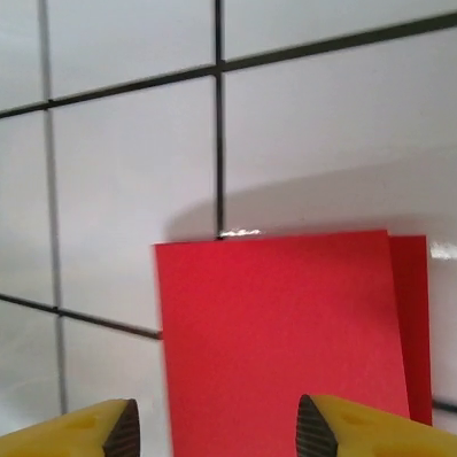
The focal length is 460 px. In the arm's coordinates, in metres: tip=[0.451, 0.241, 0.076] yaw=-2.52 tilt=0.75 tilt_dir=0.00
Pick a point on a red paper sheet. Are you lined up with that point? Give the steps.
Red paper sheet: pixel (273, 319)
Spot straight below the gripper: (319, 361)
Error right in the picture: about -0.014 m
Error up in the picture: about 0.011 m
Picture right, in the arm's axes = (cos(yaw), sin(yaw)) = (cos(-2.52), sin(-2.52)) = (-0.813, -0.582)
Picture up, in the arm's axes = (-sin(yaw), cos(yaw)) = (0.582, -0.813)
Move = error right * picture right + error up * picture up = -0.014 * (-0.813, -0.582) + 0.011 * (0.582, -0.813) = (0.018, -0.001) m
Target = tip + move = (0.451, 0.241) + (0.018, -0.001) = (0.469, 0.240) m
Distance to move = sqrt(0.018^2 + (-0.001)^2) = 0.018 m
Lined up (within 0.02 m)? 0.018 < 0.02, so yes
